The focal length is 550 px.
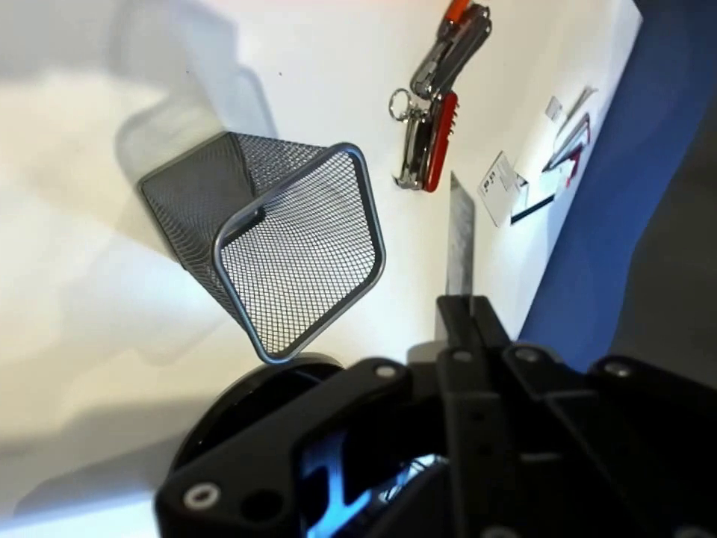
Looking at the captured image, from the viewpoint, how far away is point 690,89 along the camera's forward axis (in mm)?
667

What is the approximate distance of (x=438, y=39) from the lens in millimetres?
457

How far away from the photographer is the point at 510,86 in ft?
1.85

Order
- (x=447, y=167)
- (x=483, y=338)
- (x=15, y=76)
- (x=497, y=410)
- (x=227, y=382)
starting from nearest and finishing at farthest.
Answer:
(x=497, y=410) < (x=483, y=338) < (x=15, y=76) < (x=227, y=382) < (x=447, y=167)

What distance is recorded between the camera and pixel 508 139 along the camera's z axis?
0.60 metres

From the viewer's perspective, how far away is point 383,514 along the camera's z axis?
0.09 metres

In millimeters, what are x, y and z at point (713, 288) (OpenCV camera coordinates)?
(406, 22, 624)

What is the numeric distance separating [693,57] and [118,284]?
0.70 metres

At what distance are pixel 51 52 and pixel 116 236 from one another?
103mm

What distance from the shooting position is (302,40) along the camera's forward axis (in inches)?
14.36

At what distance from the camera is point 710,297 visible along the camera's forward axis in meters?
0.63

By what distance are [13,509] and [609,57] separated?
2.511ft

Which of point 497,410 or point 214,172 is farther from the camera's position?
point 214,172

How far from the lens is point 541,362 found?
0.407 feet

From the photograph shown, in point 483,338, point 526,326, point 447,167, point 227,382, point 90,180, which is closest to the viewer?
point 483,338

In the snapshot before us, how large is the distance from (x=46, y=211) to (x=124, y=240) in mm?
47

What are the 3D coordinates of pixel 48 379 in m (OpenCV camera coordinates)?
(-0.185, 0.066, 0.329)

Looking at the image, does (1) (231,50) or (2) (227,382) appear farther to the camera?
(2) (227,382)

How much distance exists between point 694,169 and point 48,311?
66.9cm

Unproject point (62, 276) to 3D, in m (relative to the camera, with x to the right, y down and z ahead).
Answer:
(-0.167, 0.004, 0.310)

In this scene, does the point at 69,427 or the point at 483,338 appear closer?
the point at 483,338

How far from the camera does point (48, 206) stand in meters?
0.29

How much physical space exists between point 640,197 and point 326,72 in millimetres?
514
